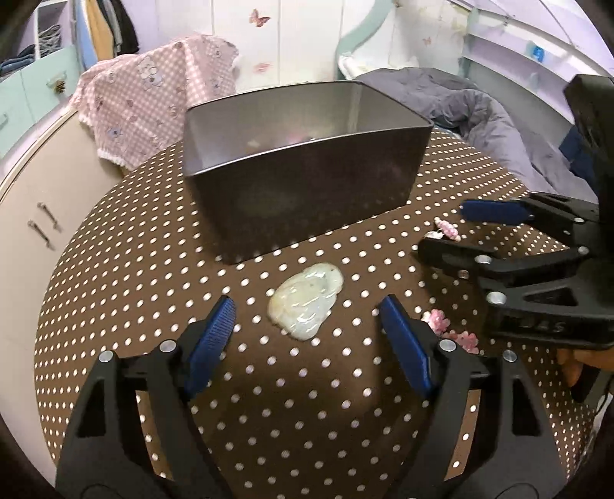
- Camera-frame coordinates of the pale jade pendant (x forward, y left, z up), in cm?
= (11.5, 0.2, -3.2)
